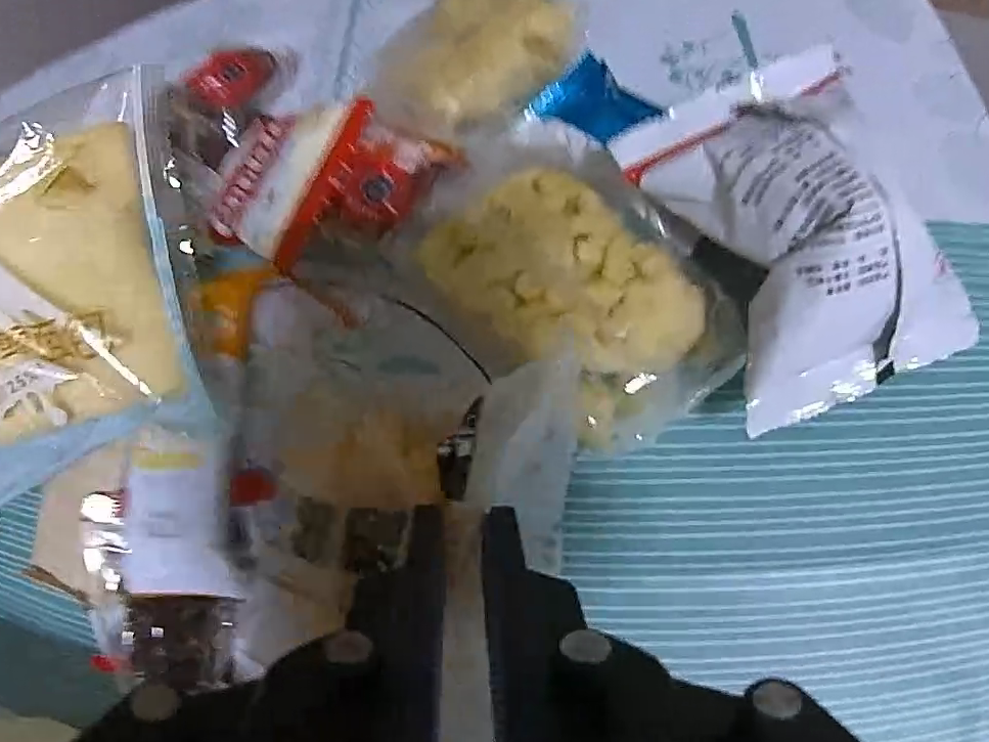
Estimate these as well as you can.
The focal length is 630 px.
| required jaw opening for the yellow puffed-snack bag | 61 mm |
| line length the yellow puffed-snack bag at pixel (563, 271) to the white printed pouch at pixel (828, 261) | 78 mm |
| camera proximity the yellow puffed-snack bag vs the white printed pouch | The white printed pouch |
